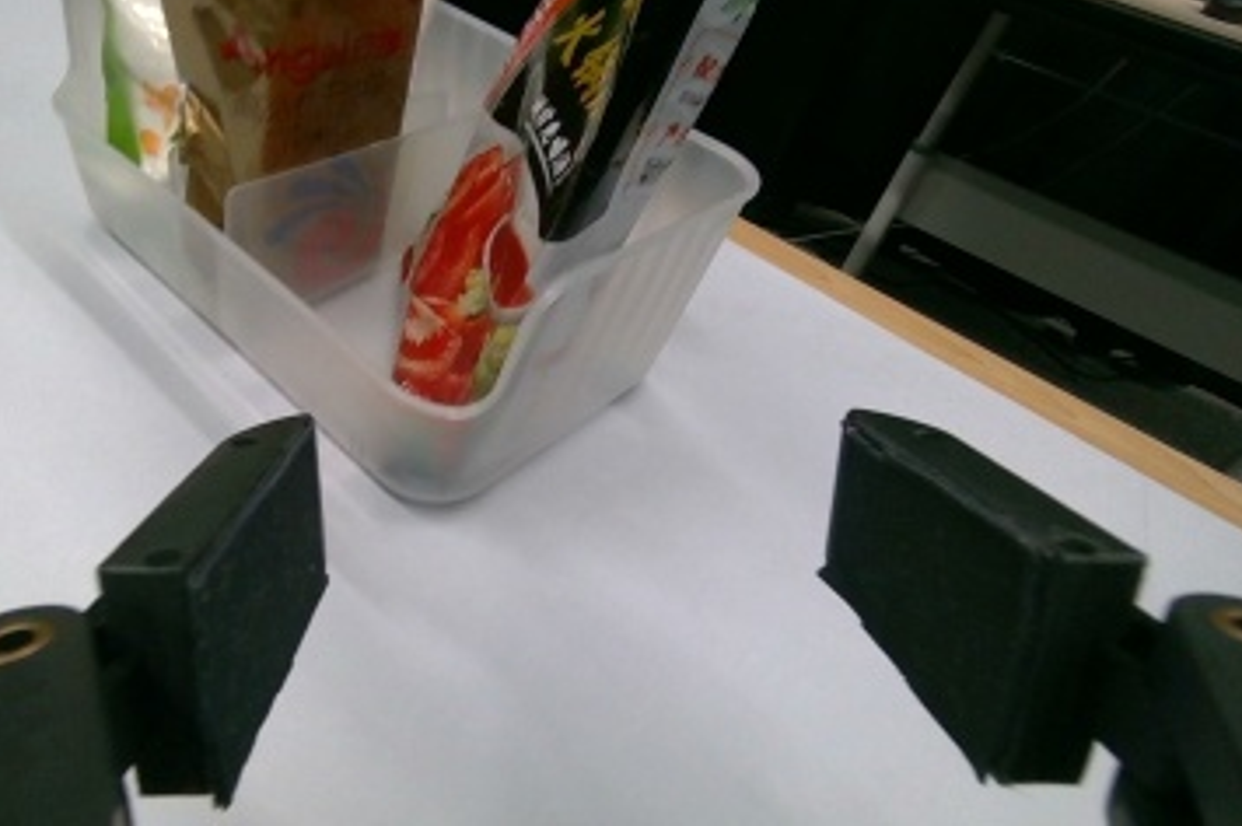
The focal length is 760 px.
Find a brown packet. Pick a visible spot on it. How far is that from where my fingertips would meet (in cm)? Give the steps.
Where the fingertips would meet: pixel (573, 450), depth ≈ 11.2 cm
Brown packet: pixel (295, 54), depth ≈ 21.8 cm
Forward = object depth − fingertip depth = 21.8 − 11.2 = 10.6 cm
Right of the fingertips ≈ -7.1 cm
Down from the fingertips ≈ -10.8 cm
Total distance = √(forward² + right² + down²) = √(10.6² + (-7.1)² + (-10.8)²) = 16.7 cm
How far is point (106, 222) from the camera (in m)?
0.300
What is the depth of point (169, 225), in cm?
25.6
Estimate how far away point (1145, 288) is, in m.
1.365
